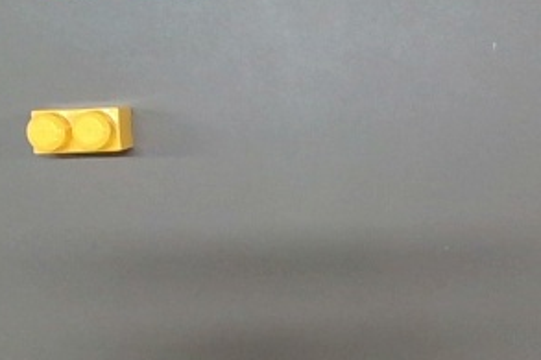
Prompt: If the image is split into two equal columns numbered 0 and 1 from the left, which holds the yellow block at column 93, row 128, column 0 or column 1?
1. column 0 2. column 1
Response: 1

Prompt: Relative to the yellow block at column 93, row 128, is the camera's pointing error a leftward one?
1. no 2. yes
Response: 1

